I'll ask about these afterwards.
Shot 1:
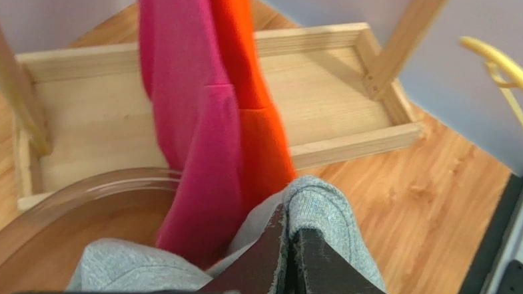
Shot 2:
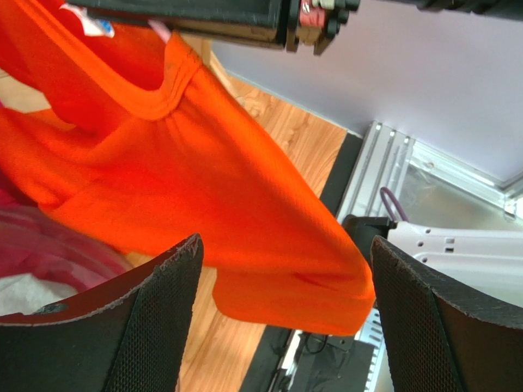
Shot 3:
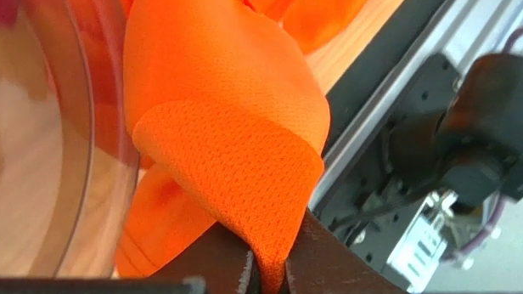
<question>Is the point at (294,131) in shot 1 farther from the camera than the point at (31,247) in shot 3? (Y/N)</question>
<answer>Y</answer>
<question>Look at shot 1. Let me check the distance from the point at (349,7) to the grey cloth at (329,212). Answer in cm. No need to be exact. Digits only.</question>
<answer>70</answer>
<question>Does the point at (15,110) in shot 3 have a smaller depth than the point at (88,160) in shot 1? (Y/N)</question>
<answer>Y</answer>
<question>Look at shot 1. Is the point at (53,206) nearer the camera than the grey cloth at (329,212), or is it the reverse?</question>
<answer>grey cloth at (329,212)</answer>
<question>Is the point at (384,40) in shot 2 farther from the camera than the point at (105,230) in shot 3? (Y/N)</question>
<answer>Y</answer>
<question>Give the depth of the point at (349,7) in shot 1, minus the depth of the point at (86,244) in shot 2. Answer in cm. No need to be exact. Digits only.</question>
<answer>31</answer>
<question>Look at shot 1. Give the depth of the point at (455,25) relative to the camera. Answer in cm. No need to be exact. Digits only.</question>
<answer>65</answer>
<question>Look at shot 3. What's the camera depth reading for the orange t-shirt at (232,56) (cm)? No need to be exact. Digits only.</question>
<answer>14</answer>
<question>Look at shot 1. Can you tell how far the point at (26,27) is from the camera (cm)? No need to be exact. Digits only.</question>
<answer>63</answer>
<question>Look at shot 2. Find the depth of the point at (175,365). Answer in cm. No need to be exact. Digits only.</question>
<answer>12</answer>
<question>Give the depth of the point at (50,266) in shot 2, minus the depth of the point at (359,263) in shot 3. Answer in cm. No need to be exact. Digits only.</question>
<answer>37</answer>
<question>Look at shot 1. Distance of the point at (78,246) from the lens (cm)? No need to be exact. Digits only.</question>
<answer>53</answer>
